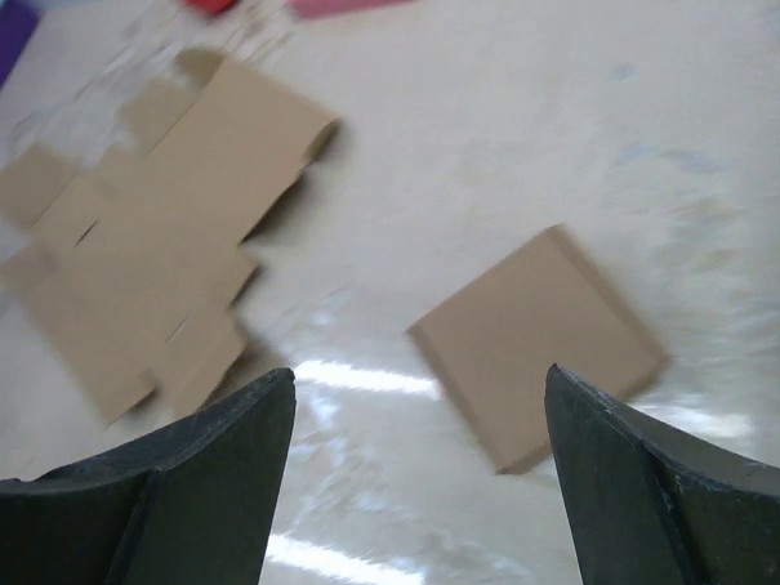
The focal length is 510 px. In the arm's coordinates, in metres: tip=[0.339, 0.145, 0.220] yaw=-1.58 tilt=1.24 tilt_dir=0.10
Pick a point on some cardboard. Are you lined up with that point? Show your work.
Cardboard: pixel (543, 308)
Going straight down, the gripper lands at: (503, 434)
Error right in the picture ≈ 0.027 m
Error up in the picture ≈ 0.068 m
Picture right, in the arm's axes = (cos(yaw), sin(yaw)) = (cos(-1.58), sin(-1.58)) = (-0.009, -1.000)
Picture up, in the arm's axes = (-sin(yaw), cos(yaw)) = (1.000, -0.009)
Move = error right * picture right + error up * picture up = 0.027 * (-0.009, -1.000) + 0.068 * (1.000, -0.009) = (0.068, -0.028) m
New position = tip + move = (0.339, 0.145) + (0.068, -0.028) = (0.407, 0.117) m
Distance to move = sqrt(0.068^2 + (-0.028)^2) = 0.074 m
Lined up (within 0.02 m)? 0.074 >= 0.02, so no
